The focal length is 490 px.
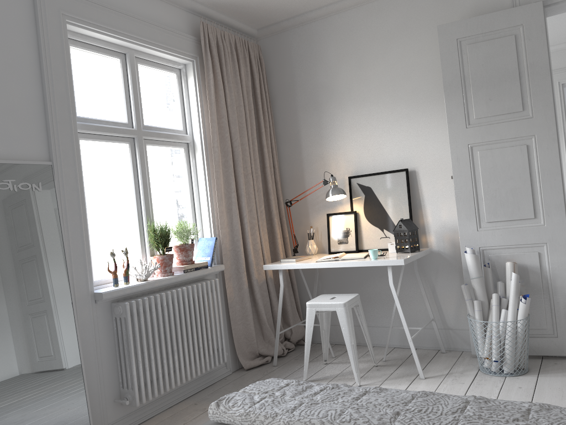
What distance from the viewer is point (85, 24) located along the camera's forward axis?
286 cm

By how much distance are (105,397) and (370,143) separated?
2.60 metres

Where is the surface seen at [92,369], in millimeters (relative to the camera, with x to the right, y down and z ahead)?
(-1046, 867, 2684)

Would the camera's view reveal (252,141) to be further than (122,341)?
Yes

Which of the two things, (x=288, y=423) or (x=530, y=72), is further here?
(x=530, y=72)

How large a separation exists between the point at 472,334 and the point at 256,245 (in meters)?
1.70

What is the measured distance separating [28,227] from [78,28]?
4.01 feet

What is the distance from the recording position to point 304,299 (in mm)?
4314

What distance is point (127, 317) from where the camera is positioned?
2.79 metres

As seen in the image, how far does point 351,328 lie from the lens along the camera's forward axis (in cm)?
320

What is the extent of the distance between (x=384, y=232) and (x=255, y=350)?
53.4 inches

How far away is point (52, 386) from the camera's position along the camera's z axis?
2.40 metres

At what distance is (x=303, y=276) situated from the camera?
390cm

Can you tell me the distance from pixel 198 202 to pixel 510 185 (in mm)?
2207

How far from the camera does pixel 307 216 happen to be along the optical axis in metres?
4.26

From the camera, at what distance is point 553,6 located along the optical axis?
3236 mm

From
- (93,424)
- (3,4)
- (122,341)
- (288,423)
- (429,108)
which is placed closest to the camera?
(288,423)

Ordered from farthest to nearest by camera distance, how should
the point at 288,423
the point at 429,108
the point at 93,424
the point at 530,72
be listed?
1. the point at 429,108
2. the point at 530,72
3. the point at 93,424
4. the point at 288,423

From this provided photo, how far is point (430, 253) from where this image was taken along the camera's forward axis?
146 inches

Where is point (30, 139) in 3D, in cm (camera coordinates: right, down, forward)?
(-130, -37, 253)

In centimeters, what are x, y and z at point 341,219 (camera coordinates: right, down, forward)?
(47, 7, 399)

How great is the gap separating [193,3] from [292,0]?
2.53 ft

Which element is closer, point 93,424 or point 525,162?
point 93,424
